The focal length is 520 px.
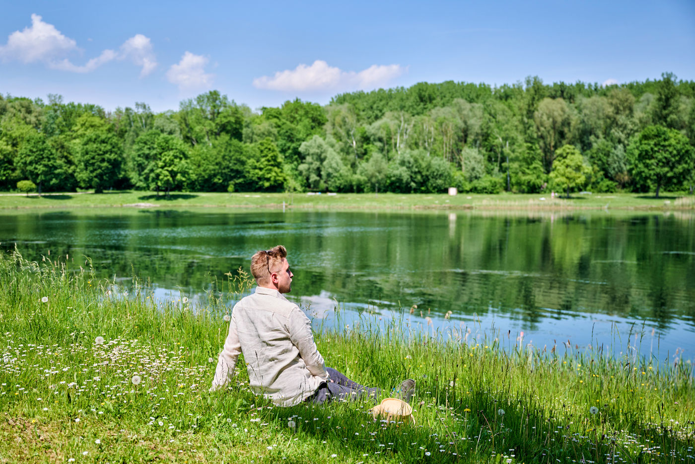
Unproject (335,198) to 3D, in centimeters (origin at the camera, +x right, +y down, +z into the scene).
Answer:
(-180, -488, 7638)

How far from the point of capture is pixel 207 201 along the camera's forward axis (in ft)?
247

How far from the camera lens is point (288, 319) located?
179 inches

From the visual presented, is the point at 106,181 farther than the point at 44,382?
Yes

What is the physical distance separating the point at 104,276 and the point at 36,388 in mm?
16371

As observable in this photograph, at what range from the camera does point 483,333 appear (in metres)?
13.7

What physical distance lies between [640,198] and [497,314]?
67.1 m

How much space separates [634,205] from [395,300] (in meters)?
61.1

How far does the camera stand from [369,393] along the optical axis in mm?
5188

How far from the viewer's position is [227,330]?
25.5 ft

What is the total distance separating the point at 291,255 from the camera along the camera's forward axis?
92.5ft

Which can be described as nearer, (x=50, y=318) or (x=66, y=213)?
(x=50, y=318)

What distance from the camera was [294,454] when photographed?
3.87 metres

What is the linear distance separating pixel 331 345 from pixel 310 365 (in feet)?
11.9

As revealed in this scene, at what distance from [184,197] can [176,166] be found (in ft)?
15.6

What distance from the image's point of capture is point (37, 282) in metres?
10.0

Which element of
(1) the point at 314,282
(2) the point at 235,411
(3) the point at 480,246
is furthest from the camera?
(3) the point at 480,246

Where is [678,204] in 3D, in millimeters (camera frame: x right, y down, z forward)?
(41639, -3400, 64875)

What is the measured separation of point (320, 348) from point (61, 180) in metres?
78.7

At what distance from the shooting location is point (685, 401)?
8.13 metres

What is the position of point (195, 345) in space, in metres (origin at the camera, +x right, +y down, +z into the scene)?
(-2.01, 1.49, 6.83)

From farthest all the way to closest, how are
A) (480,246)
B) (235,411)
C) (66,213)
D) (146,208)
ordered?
(146,208) → (66,213) → (480,246) → (235,411)

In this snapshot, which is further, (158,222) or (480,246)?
(158,222)
